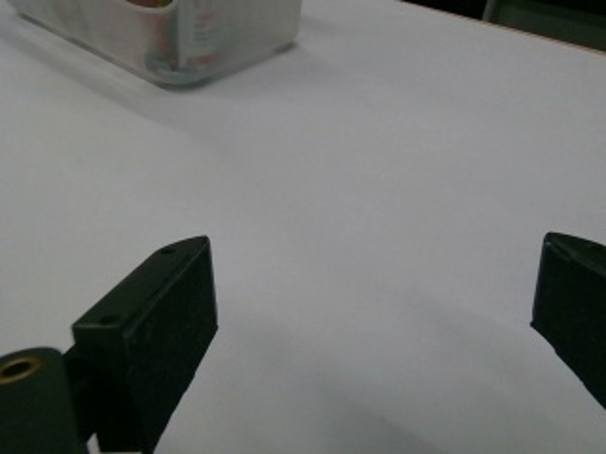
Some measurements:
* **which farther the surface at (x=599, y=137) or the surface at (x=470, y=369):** the surface at (x=599, y=137)
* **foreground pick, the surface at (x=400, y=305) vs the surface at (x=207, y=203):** the surface at (x=400, y=305)
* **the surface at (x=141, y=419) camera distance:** 6.6 cm
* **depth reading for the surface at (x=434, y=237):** 18.6 cm
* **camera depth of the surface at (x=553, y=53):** 35.0 cm
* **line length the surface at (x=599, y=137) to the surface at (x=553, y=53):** 14.1 cm
